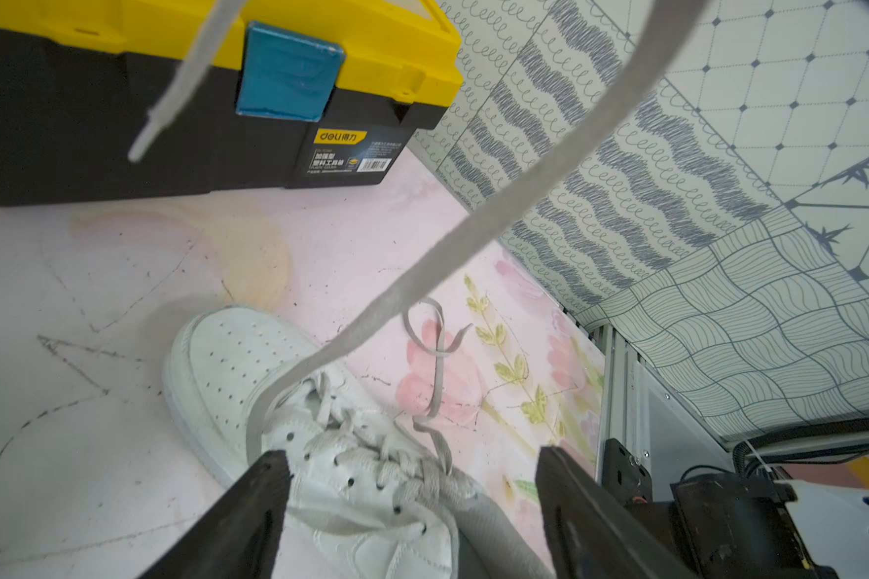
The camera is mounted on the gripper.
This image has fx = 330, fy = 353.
Operator: Would the gripper still be short of the shoe seen at 387,510 after advancing 16 millimetres in the direction it points? Answer yes or no.
Robot: yes
Operator: Which way must you shift to be aligned with the shoe seen at 387,510: left or right? Tell me briefly.
Robot: Left, as far as I can tell.
Operator: Along the hand's up/down axis, how far is the shoe seen at 387,510 from the gripper's pointing line? Tell me briefly.
Robot: Roughly 81 millimetres down.
